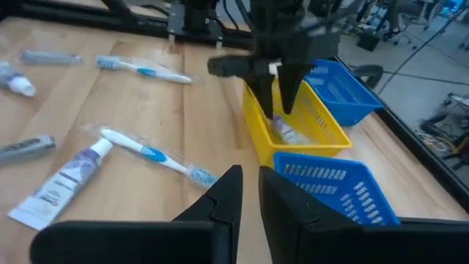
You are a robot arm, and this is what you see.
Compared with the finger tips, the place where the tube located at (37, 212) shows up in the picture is lower.
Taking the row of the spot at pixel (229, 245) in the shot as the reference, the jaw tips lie above it.
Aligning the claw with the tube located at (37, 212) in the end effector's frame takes 18.3 cm left and 8.3 cm down.
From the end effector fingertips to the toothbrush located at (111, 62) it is 38.4 cm.
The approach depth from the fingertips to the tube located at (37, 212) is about 7.4 cm.
